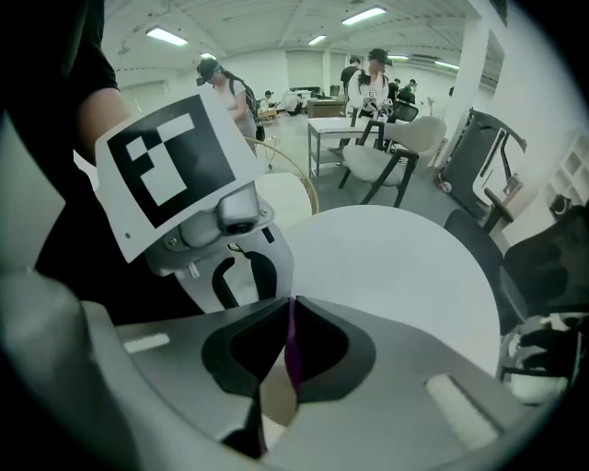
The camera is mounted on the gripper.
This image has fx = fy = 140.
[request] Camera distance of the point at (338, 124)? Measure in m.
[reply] Somewhere near 1.062 m.
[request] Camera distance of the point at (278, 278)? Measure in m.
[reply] Somewhere near 0.122 m.
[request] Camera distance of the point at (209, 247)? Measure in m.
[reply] Somewhere near 0.089 m.
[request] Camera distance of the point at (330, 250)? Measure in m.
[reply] Somewhere near 0.219 m.
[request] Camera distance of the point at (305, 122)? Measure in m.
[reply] Somewhere near 2.933 m.
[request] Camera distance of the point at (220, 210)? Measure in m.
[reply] Somewhere near 0.071 m.
